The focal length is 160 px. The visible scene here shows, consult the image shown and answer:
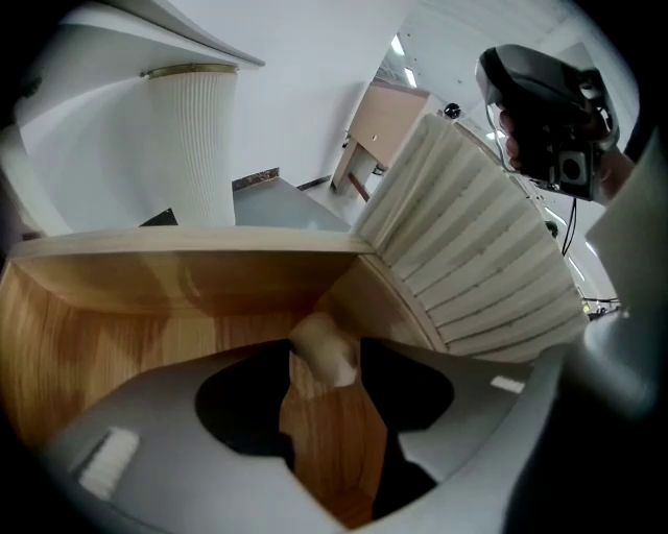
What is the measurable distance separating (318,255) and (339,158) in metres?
2.184

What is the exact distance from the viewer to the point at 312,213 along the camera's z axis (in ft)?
3.701

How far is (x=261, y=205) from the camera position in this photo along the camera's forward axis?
0.966m

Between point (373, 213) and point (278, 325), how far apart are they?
0.124 m

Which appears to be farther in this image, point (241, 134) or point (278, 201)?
point (278, 201)

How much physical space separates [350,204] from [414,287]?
75.74 inches

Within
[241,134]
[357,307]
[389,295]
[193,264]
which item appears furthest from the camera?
[241,134]

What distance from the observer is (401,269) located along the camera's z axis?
84 millimetres

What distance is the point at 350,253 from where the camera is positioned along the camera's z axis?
87mm

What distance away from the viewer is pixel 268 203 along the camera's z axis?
1002 millimetres

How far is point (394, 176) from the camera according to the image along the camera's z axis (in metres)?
0.064

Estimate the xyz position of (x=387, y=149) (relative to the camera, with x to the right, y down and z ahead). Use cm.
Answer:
(43.4, -87.6, 99.4)

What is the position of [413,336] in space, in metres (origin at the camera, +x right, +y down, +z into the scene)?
(0.048, 0.041, 0.079)

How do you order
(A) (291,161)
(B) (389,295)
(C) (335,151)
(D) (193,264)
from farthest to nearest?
(C) (335,151) > (A) (291,161) > (B) (389,295) > (D) (193,264)

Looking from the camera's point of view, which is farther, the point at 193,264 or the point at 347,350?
the point at 347,350

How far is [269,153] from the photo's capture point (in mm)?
965

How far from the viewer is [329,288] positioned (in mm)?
122

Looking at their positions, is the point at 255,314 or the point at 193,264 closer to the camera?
the point at 193,264

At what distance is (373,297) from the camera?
94mm

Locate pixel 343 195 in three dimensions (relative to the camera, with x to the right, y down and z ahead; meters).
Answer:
(0.172, -0.888, 1.900)

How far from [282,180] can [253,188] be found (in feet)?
0.921

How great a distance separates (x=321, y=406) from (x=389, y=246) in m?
0.143

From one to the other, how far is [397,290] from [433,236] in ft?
0.114
